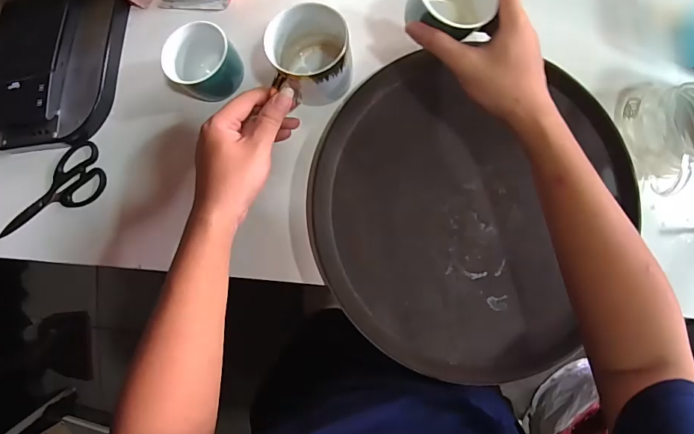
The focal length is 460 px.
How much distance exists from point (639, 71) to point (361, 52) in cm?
32.9

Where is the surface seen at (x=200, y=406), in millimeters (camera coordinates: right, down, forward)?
(-121, 153, 340)

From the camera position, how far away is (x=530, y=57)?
33.1cm

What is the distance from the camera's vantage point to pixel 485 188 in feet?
1.471

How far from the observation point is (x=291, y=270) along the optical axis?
464 millimetres

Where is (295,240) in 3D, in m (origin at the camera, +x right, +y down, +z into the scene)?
(-0.052, 0.023, 0.464)

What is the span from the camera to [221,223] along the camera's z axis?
36.4 centimetres

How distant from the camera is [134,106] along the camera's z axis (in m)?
0.483

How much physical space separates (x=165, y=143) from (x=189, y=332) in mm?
235

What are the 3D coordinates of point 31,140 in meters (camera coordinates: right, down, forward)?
(-0.380, -0.110, 0.462)

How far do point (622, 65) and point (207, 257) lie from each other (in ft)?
1.614

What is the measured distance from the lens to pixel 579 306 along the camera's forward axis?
334 millimetres

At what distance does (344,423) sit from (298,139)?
0.284m

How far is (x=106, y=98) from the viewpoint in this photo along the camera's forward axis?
1.545ft

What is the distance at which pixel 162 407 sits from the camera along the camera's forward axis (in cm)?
31.2

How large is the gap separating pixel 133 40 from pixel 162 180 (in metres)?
0.189

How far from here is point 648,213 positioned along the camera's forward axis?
0.457m

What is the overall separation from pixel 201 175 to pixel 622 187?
42.5cm
